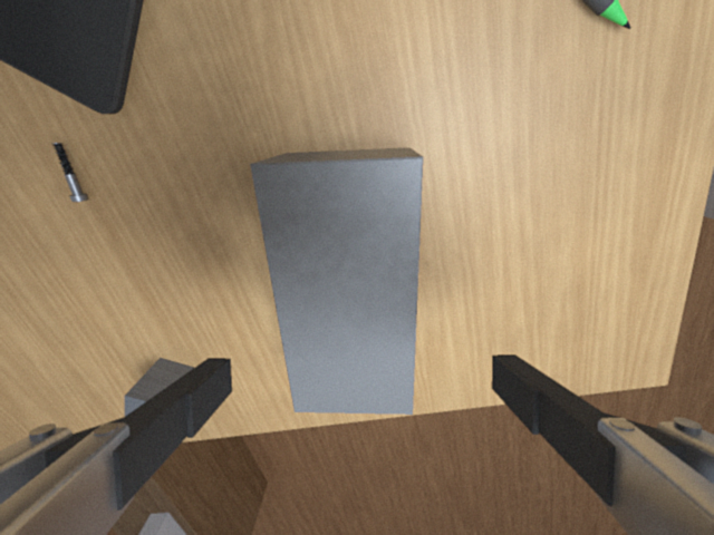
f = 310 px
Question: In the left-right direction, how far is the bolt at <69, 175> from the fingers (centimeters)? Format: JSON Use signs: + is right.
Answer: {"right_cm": -18.6}

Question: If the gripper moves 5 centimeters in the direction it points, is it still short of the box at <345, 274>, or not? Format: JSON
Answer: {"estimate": false}

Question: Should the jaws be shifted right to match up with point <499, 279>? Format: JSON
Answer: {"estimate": true}

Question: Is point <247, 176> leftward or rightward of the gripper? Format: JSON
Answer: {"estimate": "left"}

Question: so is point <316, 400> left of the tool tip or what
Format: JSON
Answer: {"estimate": true}

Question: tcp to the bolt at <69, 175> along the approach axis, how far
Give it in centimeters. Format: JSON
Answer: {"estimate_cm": 7.8}

